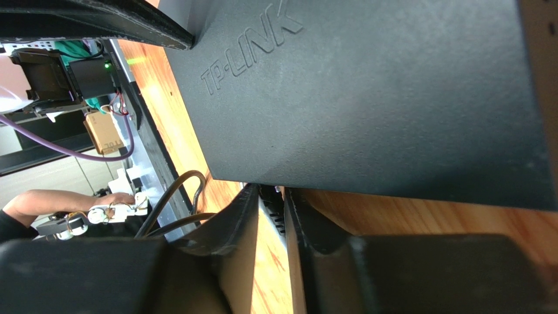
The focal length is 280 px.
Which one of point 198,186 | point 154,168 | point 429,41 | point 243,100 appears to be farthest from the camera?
point 154,168

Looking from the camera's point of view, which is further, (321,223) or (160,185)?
(160,185)

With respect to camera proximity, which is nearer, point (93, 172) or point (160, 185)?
point (160, 185)

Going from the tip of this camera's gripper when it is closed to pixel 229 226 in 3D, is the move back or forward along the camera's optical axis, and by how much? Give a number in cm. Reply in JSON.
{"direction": "back", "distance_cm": 6.2}

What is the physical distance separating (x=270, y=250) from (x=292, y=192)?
0.103m

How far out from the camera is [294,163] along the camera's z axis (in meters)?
0.095

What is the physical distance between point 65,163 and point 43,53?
456.0cm

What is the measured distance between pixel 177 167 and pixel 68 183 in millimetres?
4591

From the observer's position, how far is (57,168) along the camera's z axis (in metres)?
3.967

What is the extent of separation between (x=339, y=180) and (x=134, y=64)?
382mm

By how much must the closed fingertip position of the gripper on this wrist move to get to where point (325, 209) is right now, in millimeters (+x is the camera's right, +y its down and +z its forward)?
(24, 8, -17)

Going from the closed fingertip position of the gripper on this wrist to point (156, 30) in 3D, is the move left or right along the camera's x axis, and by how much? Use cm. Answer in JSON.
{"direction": "left", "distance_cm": 4.6}

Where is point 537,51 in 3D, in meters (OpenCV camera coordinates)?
(0.036, -0.014, 0.039)

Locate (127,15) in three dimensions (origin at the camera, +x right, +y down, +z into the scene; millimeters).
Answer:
(-52, -50, 98)

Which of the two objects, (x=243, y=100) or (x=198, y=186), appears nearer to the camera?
(x=243, y=100)

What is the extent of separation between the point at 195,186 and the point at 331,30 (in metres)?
0.302

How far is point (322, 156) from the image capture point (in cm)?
8.2

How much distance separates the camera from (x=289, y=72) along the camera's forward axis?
0.260 ft

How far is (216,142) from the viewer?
0.486ft

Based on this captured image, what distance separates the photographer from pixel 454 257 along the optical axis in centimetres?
3.3

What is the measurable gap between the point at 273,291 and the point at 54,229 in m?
0.924

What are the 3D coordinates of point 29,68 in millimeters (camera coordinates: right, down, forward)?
(-338, -120, 383)

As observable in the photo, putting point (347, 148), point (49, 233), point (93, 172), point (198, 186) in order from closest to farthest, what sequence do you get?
point (347, 148), point (198, 186), point (49, 233), point (93, 172)

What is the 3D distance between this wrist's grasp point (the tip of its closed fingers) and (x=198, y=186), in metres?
0.196

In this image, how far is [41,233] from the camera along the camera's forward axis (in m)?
0.851

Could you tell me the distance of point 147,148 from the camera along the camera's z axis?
507mm

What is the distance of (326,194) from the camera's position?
127 mm
